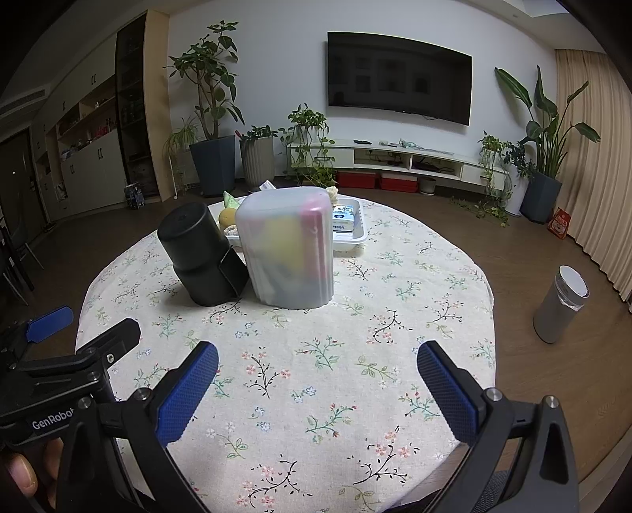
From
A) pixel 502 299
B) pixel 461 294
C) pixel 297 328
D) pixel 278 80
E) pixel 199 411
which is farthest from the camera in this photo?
pixel 278 80

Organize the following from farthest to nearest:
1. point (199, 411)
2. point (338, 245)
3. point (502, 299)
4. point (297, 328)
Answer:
point (502, 299) > point (338, 245) > point (297, 328) > point (199, 411)

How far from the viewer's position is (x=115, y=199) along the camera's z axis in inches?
82.59

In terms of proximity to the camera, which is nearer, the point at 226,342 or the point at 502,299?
the point at 226,342

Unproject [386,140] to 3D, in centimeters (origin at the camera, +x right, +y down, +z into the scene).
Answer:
(63.7, -123.4, 192.5)

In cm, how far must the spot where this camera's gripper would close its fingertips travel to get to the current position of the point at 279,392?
11.4

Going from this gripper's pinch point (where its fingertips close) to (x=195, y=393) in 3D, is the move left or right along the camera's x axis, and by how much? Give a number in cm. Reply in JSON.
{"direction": "left", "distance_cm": 5.0}

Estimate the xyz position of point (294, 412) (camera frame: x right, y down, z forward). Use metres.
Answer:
(-0.020, 0.123, 0.191)

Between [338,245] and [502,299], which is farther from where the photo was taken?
[502,299]

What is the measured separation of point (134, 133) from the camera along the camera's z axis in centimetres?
167.1

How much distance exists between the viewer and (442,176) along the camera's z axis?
1805 millimetres

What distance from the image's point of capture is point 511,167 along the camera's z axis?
5.230ft

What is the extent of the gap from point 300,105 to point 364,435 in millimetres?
2166

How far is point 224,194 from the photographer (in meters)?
0.463

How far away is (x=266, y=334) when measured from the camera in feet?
0.865

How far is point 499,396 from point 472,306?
275 mm

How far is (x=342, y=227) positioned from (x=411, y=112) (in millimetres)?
2017

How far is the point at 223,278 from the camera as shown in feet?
0.922

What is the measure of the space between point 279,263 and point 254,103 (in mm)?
2197

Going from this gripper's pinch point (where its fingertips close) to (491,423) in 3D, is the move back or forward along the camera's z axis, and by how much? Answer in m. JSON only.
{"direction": "back", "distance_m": 0.081}

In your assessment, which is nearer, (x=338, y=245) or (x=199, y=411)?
(x=199, y=411)

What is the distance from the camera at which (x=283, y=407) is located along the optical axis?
0.195 meters

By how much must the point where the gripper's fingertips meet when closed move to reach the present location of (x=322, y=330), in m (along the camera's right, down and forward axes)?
(0.005, 0.027, 0.139)

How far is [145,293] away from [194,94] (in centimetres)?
247.5

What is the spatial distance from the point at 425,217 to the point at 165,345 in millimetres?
1759

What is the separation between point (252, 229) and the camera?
242 mm

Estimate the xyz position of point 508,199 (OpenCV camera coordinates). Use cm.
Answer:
(189.8, -73.7, 176.1)
